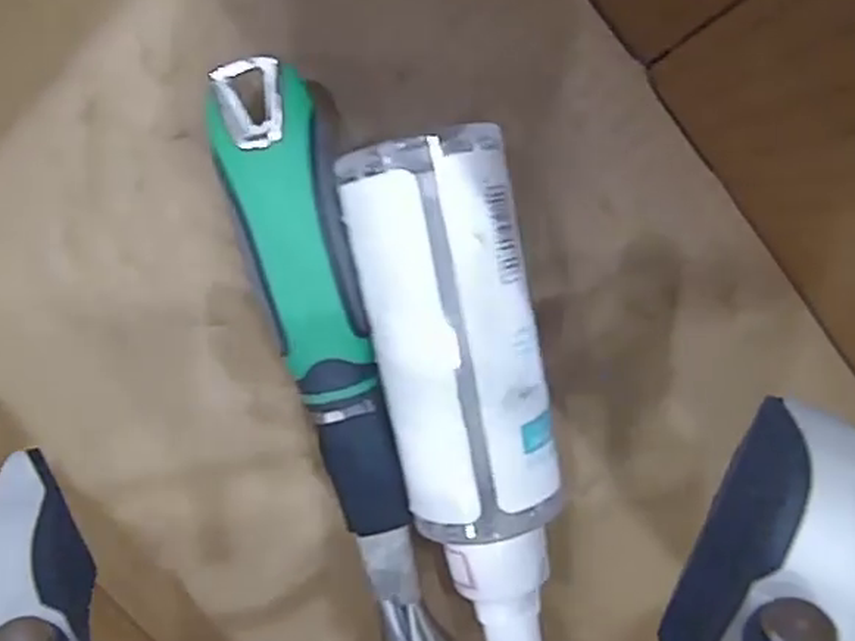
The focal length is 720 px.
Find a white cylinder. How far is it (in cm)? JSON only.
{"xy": [430, 221], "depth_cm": 15.8}
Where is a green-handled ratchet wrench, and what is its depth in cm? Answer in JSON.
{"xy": [267, 124], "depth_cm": 16.9}
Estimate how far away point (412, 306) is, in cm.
16.4
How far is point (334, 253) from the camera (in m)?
0.178
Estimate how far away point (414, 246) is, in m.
0.160
